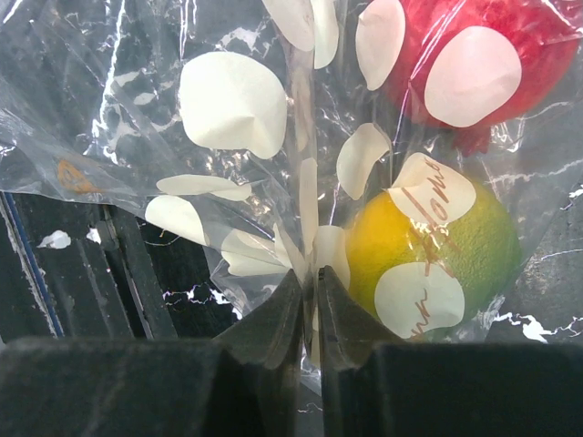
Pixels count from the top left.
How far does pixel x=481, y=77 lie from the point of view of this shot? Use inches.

Approx. 4.5 in.

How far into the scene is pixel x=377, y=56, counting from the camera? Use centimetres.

Approx. 13.2 cm.

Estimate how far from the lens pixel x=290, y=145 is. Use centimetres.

Approx. 15.1 cm.

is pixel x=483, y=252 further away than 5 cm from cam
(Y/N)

Y.

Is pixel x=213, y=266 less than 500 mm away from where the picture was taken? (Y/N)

Y.

